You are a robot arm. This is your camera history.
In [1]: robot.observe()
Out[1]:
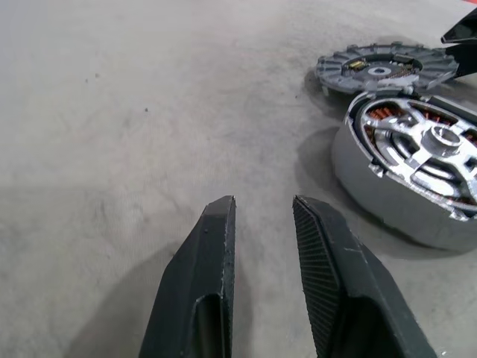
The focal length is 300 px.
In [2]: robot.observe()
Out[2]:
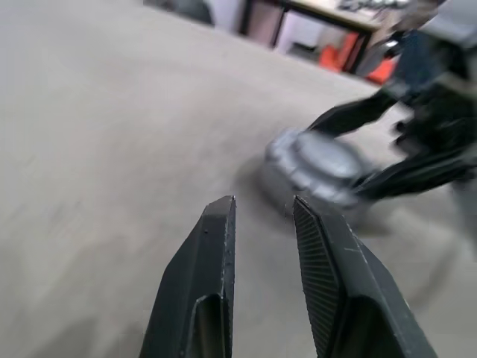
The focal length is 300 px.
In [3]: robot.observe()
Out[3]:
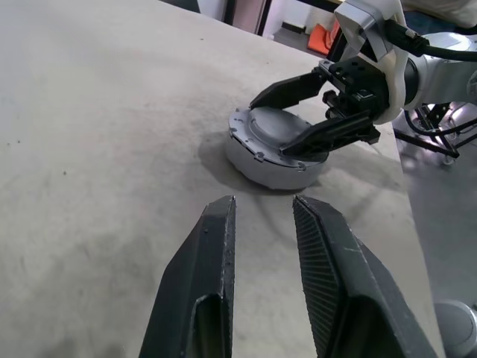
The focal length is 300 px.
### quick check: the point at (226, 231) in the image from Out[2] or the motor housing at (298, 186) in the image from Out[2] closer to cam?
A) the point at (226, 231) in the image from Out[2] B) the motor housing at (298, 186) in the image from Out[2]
A) the point at (226, 231) in the image from Out[2]

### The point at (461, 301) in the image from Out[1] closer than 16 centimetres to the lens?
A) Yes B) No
A) Yes

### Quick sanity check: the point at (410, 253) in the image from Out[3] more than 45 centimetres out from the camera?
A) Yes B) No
B) No

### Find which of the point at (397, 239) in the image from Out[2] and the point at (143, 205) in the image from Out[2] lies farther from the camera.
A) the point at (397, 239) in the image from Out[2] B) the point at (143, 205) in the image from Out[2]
A) the point at (397, 239) in the image from Out[2]

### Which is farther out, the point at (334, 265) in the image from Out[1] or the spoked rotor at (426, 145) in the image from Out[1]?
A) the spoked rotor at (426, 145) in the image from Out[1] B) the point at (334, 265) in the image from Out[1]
A) the spoked rotor at (426, 145) in the image from Out[1]

